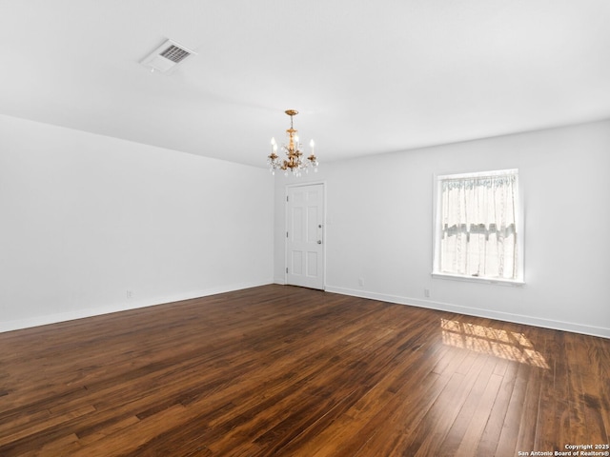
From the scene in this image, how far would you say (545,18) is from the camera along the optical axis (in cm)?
201

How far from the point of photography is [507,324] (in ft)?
14.3

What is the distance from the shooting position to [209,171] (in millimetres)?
6121

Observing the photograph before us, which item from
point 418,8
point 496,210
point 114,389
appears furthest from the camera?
point 496,210

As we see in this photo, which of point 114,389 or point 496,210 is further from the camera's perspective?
point 496,210

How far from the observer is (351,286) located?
6109mm

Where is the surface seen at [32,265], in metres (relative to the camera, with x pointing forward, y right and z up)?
(4.13, -3.50, -0.47)

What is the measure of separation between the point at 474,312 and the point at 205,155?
17.2 ft

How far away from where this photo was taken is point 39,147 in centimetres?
420

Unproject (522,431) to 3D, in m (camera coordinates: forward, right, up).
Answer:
(2.04, 1.38, -1.29)

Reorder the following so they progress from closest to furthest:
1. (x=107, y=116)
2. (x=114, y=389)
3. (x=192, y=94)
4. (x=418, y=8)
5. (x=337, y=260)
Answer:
(x=418, y=8)
(x=114, y=389)
(x=192, y=94)
(x=107, y=116)
(x=337, y=260)

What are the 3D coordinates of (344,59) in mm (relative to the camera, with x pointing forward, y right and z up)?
(2494, 307, 1315)

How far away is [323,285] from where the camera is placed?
257 inches

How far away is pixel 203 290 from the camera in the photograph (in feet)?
19.7

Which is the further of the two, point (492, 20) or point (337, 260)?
point (337, 260)

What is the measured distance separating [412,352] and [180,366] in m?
2.29

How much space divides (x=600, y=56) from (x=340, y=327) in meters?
3.59

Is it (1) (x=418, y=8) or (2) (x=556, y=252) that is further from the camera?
(2) (x=556, y=252)

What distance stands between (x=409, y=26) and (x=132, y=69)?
219 centimetres

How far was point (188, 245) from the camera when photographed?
19.0 feet

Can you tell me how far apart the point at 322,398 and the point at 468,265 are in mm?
3472

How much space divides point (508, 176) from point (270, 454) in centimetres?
458

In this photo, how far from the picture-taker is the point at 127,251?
5.00 meters
